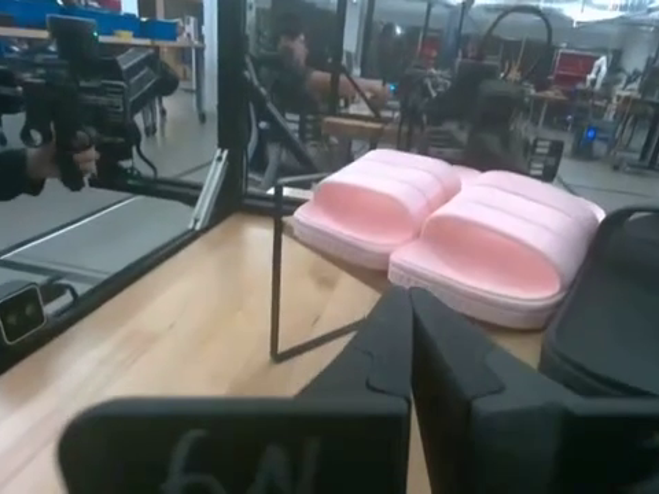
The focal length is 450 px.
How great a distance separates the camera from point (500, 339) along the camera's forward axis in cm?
23.4

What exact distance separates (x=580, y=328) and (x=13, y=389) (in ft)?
1.39

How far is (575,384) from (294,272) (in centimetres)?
45.7

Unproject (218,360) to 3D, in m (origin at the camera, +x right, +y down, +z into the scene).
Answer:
(-0.103, 0.106, 0.429)

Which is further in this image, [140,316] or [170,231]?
[170,231]

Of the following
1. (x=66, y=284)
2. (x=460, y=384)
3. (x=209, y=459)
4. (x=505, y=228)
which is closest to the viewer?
(x=209, y=459)

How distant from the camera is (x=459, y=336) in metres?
0.08

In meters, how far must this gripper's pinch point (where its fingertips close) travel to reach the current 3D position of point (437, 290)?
0.15

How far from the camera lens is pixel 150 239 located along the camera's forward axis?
2.225 ft

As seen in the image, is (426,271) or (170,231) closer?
(426,271)

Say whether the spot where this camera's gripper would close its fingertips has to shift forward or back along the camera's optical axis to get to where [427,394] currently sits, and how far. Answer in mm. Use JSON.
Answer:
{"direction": "back", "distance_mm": 29}

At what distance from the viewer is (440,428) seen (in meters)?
0.07

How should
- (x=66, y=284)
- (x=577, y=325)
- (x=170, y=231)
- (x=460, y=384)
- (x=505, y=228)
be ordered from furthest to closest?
(x=170, y=231), (x=66, y=284), (x=505, y=228), (x=577, y=325), (x=460, y=384)

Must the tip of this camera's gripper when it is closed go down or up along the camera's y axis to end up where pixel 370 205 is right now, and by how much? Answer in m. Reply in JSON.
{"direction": "up", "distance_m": 0.047}

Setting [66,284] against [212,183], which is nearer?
[66,284]

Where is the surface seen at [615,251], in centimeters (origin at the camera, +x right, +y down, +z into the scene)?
(18.4, 0.3, 26.9)

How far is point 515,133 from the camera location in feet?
1.75

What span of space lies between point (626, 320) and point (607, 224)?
3.64 inches

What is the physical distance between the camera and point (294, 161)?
75.5 centimetres

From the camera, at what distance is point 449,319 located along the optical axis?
90 mm

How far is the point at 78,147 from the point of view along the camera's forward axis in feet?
2.49

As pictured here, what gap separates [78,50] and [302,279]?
0.53 meters

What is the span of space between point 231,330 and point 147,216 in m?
0.38

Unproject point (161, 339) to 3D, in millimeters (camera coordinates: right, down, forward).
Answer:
(-164, 91, 453)

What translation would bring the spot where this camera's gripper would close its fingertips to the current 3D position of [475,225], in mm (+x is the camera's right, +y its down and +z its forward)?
(67, -31, 150)

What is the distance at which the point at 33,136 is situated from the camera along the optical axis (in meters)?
0.72
